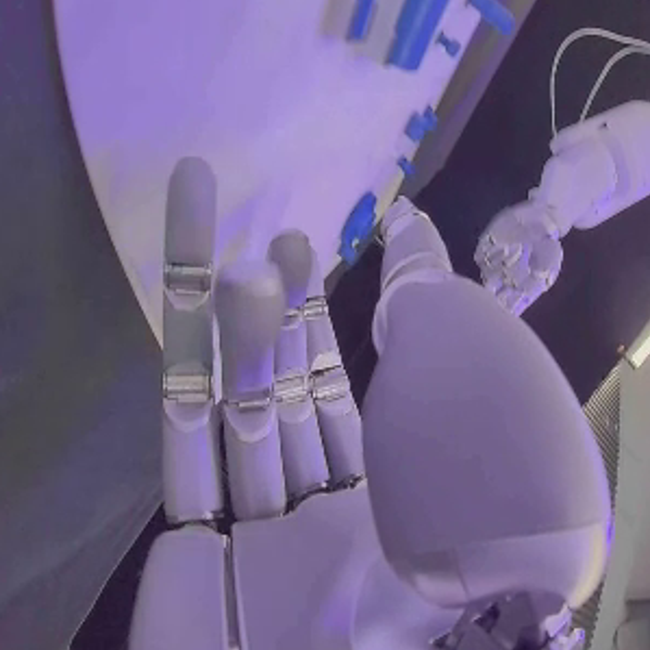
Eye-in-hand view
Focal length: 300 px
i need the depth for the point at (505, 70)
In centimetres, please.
52.6 cm
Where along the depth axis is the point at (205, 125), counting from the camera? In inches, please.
4.0 in
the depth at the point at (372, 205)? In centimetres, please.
32.7 cm
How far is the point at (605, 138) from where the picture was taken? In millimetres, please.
212 mm
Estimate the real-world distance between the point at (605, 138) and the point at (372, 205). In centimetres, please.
30.4 cm
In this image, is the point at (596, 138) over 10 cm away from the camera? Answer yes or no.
Yes
